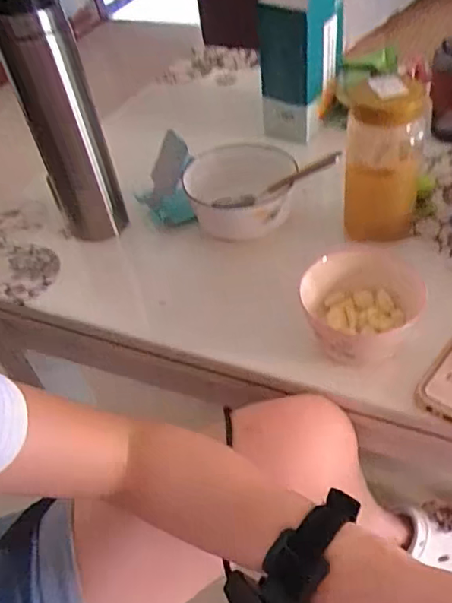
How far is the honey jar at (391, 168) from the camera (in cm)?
58.1
